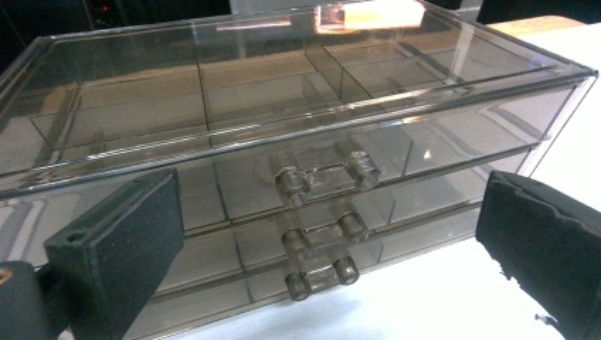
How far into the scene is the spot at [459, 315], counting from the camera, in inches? Close to 6.1 inches.
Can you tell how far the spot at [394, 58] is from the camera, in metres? 0.222 metres.
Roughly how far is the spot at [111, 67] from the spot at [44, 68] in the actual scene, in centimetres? Roughly 3.4 centimetres in a straight line.
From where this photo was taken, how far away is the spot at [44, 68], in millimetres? About 152 millimetres from the camera.
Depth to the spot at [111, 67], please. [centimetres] I'd say 17.9 centimetres.
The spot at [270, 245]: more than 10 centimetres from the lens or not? Yes
